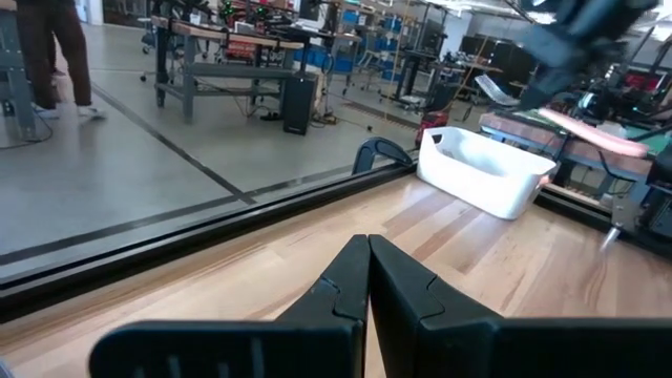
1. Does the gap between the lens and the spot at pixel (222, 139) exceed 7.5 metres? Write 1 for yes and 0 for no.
0
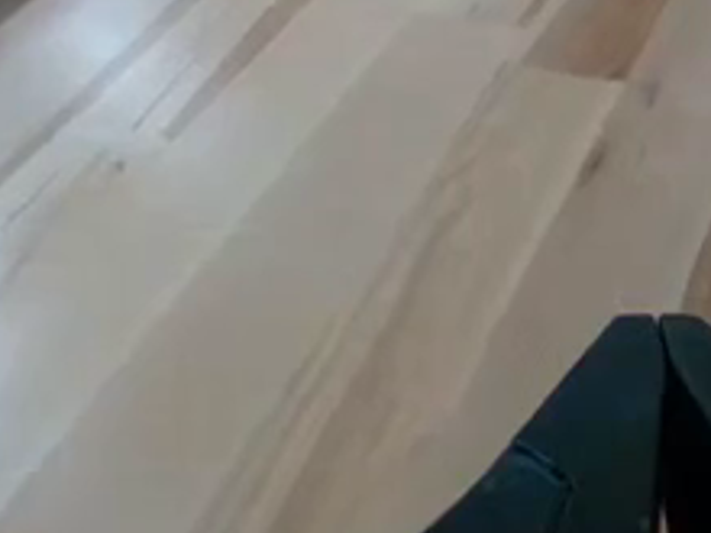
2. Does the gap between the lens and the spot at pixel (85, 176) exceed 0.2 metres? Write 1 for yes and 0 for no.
1
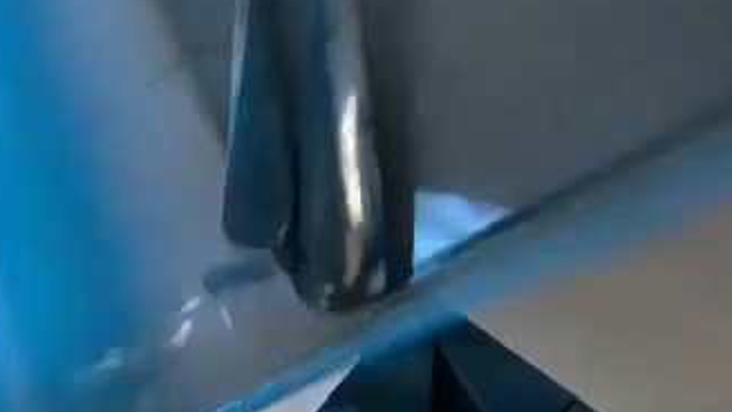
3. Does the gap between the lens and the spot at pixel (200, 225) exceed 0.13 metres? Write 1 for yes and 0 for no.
1
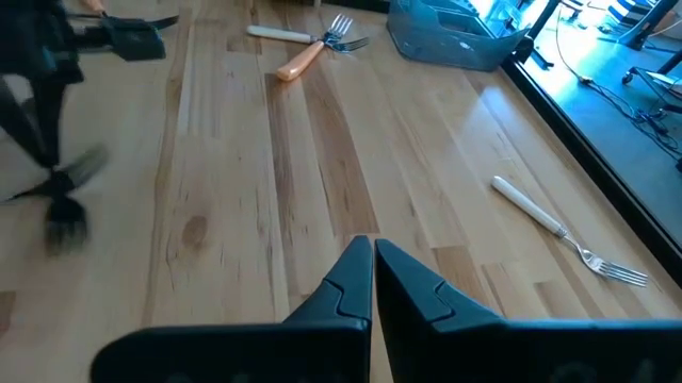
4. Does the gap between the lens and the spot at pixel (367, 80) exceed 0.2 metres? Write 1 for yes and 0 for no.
1
